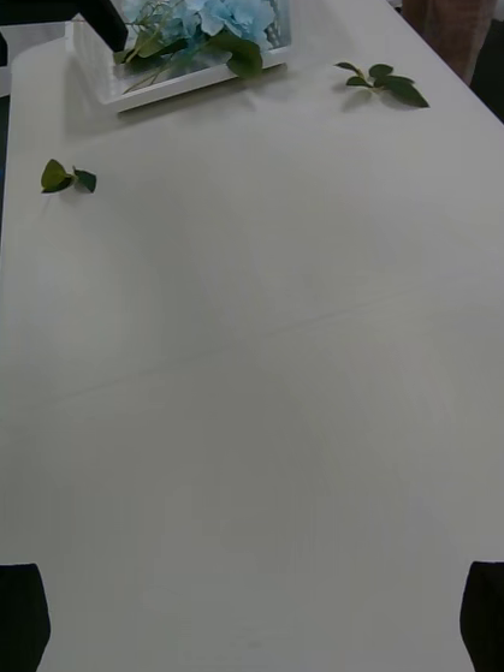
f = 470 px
The range offset of point (x=125, y=340) beyond point (x=88, y=671) is 0.17 metres.
Between point (x=449, y=191) and point (x=88, y=671), the distance is 0.64 metres.
Point (x=77, y=422) has a depth from the camera of 0.51 metres.
Between point (x=449, y=191) and point (x=481, y=337), the one closer to the camera is point (x=481, y=337).
The distance between the camera and point (x=469, y=295) comes out to 0.52 metres.
